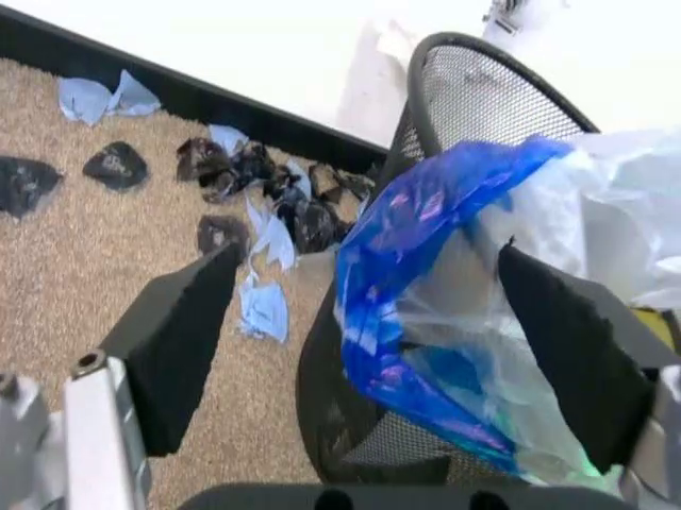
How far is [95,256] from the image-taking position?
34.9 cm

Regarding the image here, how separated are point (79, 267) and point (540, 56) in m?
0.583

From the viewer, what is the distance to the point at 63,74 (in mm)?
424

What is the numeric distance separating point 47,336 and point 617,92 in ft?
2.562

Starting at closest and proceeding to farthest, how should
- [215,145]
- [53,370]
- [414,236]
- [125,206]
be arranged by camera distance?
[414,236] < [53,370] < [125,206] < [215,145]

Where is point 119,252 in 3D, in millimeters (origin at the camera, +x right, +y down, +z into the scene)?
(-233, -5, 362)

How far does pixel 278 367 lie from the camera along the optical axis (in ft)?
1.228

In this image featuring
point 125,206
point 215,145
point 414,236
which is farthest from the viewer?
point 215,145

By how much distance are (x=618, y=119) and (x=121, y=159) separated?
0.754 metres

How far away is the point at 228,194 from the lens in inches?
17.65

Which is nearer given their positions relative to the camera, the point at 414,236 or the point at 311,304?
the point at 414,236

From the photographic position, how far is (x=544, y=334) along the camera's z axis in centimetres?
10.2

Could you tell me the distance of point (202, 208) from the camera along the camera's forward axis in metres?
0.427

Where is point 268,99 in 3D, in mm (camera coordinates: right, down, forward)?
(-100, -169, 484)

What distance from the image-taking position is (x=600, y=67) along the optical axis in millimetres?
511

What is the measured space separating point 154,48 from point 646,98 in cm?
73.9

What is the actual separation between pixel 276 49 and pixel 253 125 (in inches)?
3.57

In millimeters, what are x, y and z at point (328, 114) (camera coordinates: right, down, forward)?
(-17, -160, 509)

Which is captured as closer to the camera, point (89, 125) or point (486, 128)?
point (486, 128)

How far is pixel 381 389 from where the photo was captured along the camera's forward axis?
0.464 ft

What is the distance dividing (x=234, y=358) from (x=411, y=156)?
25.5 centimetres

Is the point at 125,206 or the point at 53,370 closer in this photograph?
the point at 53,370

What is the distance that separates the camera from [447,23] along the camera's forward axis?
0.442 m
